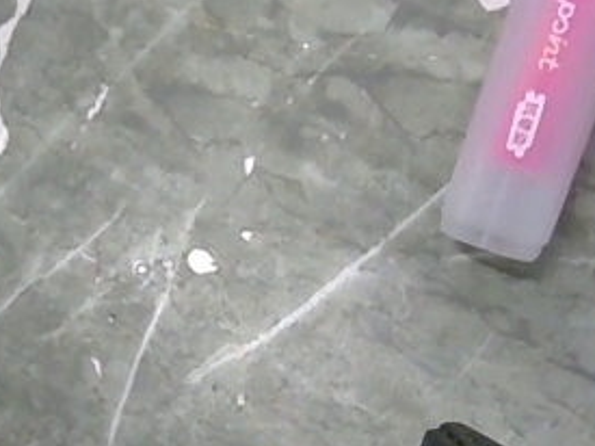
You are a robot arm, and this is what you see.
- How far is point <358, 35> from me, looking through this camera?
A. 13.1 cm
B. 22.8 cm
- B
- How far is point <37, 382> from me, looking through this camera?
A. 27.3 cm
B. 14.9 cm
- A
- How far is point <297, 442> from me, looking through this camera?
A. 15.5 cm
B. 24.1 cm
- B
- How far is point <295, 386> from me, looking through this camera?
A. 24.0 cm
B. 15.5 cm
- A
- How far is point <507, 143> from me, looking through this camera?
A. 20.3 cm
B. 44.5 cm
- A
